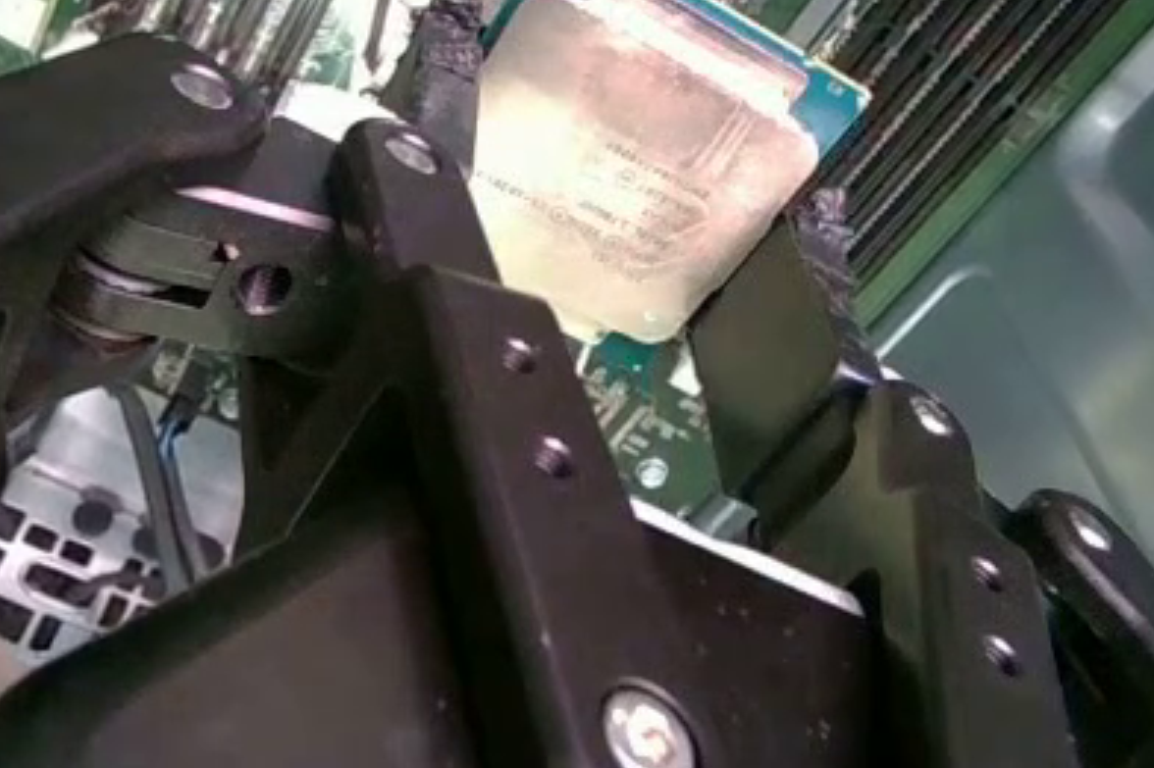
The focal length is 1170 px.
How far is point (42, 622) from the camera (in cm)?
29.1
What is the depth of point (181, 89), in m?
0.103
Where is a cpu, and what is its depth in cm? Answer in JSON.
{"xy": [649, 180], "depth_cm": 14.6}
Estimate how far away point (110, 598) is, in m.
0.302
